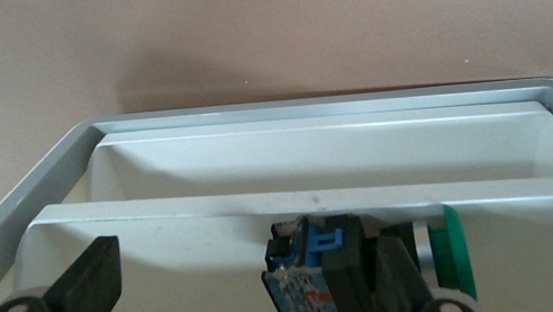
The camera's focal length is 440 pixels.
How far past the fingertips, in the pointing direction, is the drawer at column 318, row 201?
1.6 cm.
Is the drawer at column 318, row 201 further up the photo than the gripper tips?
Yes.
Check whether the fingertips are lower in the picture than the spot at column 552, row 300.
No.
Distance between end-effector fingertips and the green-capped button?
7.4 cm.
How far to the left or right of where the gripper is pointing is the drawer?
2.7 cm to the right.
